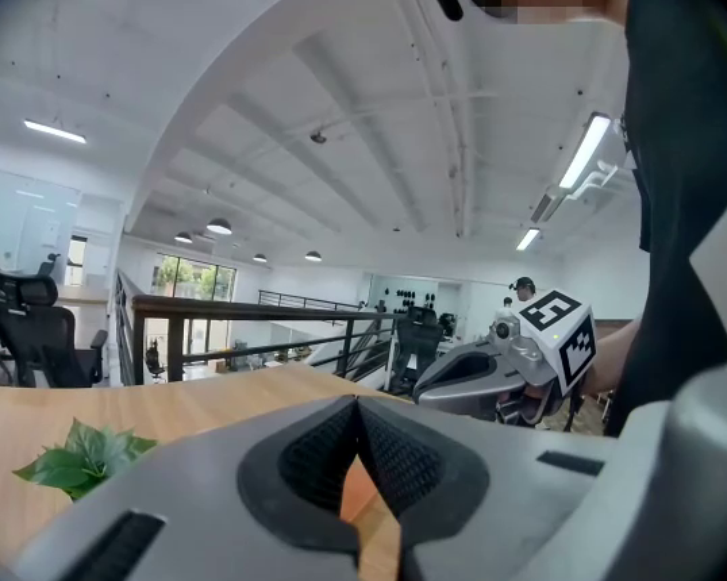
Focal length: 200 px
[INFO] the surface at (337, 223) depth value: 21 feet
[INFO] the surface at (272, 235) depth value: 22 feet
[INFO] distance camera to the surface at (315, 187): 15 feet
